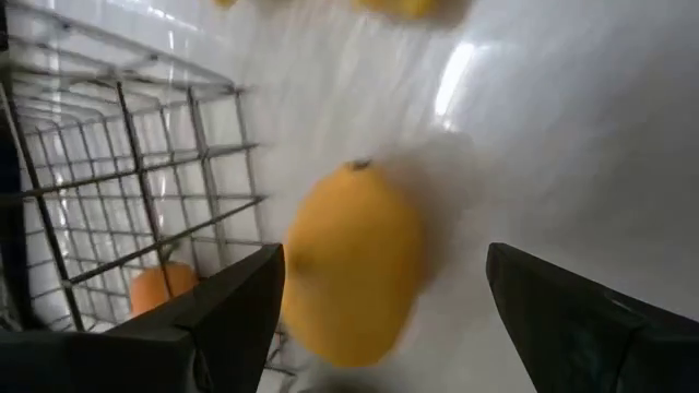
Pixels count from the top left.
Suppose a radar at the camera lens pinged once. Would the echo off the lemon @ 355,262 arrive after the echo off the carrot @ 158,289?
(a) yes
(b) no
(b)
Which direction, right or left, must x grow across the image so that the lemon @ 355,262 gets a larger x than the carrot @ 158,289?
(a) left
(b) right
(b)
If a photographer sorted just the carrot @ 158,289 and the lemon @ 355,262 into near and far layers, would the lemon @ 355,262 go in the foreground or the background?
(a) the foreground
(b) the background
(a)
